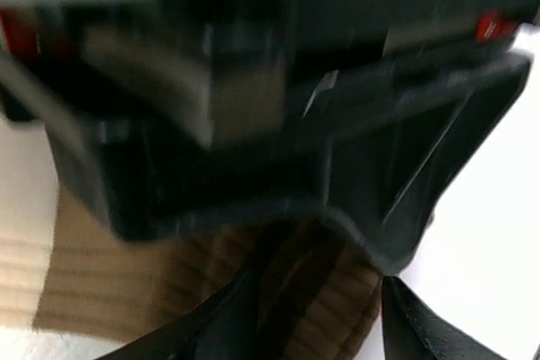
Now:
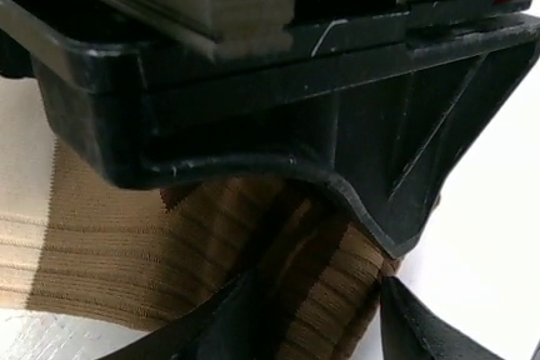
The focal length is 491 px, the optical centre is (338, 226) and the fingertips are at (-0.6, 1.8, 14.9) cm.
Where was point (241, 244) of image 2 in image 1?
[239, 264]
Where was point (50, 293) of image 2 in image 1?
[55, 313]
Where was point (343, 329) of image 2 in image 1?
[338, 347]
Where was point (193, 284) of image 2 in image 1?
[192, 304]
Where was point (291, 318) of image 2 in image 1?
[289, 335]
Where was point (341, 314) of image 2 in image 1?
[337, 333]
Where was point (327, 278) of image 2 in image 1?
[323, 297]
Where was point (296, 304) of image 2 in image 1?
[294, 322]
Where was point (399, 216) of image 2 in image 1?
[393, 237]
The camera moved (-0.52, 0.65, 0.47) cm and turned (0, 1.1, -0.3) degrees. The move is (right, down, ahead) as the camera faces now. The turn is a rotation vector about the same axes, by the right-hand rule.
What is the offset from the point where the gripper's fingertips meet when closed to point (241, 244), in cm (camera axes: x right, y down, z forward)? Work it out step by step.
In image 1: (239, 264)
Lens distortion: small
Corrected for the turn = (239, 264) rotated by (0, -1.1, 0.3) degrees = (229, 264)
Shift in y = 264 − 244 = 20 px
Pixels from centre = 264 − 226 = 38 px
Depth = (focal length × move down − pixels from centre × move ahead) / shift = (491 × 0.65 − 38 × 0.47) / 20 = (319.15 − 17.86) / 20 = 301.29 / 20 = 15.1 cm
Right of the camera = (x − centre x) × depth / focal length = (241 − 338) × 15.1 / 491 = -3.0 cm
Down from the camera = (y − centre y) × depth / focal length = (244 − 226) × 15.1 / 491 = 0.6 cm
From the fingertips = (right, down, depth) − fingertips = (-3.0, 0.6, 15.1) − (-0.6, 1.8, 14.9) = (-2.4, -1.2, 0.2) cm
Would closing now pinch that exact spot? maybe
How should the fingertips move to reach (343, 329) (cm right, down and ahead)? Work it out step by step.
In image 1: (338, 347)
Lens distortion: small
Corrected for the turn = (338, 347) rotated by (0, -1.1, 0.3) degrees = (328, 347)
Shift in y = 347 − 329 = 18 px
Pixels from centre = 347 − 226 = 121 px
Depth = (focal length × move down − pixels from centre × move ahead) / shift = (491 × 0.65 − 121 × 0.47) / 18 = (319.15 − 56.87) / 18 = 262.28 / 18 = 14.6 cm
Right of the camera = (x − centre x) × depth / focal length = (343 − 338) × 14.6 / 491 = 0.1 cm
Down from the camera = (y − centre y) × depth / focal length = (329 − 226) × 14.6 / 491 = 3.1 cm
From the fingertips = (right, down, depth) − fingertips = (0.1, 3.1, 14.6) − (-0.6, 1.8, 14.9) = (0.7, 1.3, -0.3) cm
Would closing now pinch that exact spot? yes
